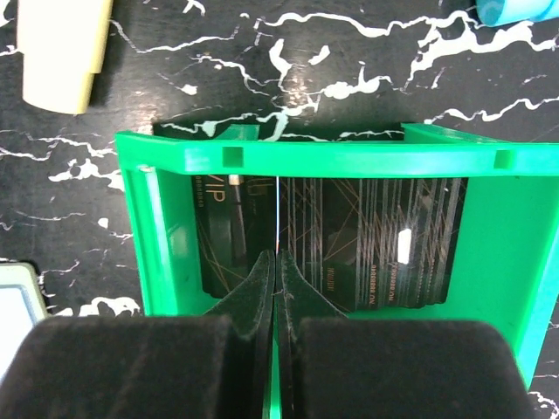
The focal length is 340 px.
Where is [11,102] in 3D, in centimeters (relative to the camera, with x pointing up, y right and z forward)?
(5.6, -13.6, 17.1)

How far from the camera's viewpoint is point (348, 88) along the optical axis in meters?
0.178

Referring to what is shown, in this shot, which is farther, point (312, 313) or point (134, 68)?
point (134, 68)

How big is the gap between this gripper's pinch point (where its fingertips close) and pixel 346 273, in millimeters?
59

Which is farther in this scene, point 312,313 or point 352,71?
point 352,71

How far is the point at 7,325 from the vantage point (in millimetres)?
207

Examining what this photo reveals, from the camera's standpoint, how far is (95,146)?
181 millimetres

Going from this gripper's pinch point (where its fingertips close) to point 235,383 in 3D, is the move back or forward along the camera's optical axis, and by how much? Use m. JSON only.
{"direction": "back", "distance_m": 0.106}

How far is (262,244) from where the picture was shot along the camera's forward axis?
19.4 centimetres

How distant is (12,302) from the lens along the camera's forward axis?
7.94 inches

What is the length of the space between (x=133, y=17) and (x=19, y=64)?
0.201ft

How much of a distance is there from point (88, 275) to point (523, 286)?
22.7 centimetres

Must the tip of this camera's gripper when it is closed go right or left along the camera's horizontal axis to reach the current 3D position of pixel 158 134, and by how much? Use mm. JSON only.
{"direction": "left", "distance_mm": 63}

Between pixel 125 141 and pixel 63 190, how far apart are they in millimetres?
75

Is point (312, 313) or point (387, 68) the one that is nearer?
point (312, 313)

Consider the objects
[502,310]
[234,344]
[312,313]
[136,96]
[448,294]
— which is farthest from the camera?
[448,294]

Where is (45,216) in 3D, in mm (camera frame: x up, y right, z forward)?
(-2, -133, 192)

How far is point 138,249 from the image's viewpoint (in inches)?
6.44

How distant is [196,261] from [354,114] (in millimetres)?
119

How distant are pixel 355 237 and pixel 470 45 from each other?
11.5 centimetres

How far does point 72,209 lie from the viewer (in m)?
0.192

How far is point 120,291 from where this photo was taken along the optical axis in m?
0.211

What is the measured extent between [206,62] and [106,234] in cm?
11.2

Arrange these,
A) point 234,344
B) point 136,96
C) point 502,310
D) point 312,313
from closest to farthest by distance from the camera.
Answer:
1. point 234,344
2. point 312,313
3. point 502,310
4. point 136,96

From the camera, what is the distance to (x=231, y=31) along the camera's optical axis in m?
0.166

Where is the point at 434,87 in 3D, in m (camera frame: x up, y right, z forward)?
(0.066, 0.082, 0.179)

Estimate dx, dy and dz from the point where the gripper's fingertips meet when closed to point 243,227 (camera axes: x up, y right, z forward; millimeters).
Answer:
(12, -19, 42)
